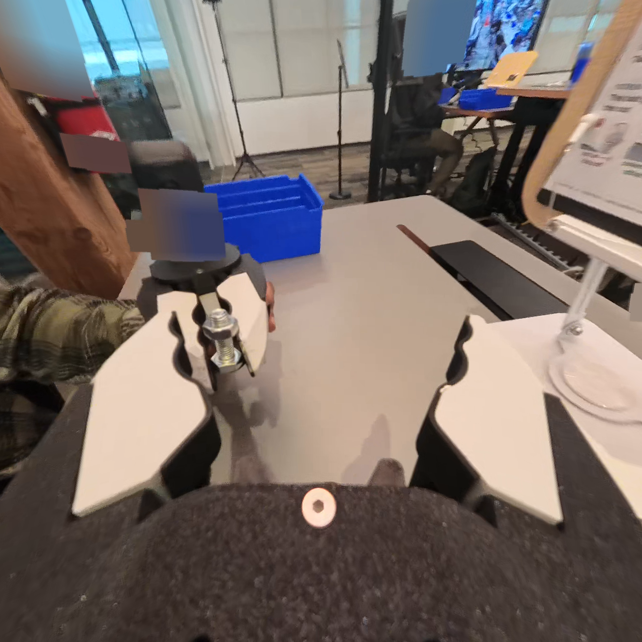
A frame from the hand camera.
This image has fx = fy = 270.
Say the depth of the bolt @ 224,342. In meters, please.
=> 0.151 meters
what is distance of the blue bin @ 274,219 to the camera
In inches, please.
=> 18.7 inches
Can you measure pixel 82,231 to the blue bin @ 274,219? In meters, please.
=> 0.499 meters
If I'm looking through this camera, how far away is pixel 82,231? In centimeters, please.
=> 62.8 centimeters
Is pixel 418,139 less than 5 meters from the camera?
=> yes
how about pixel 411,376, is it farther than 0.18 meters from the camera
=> yes
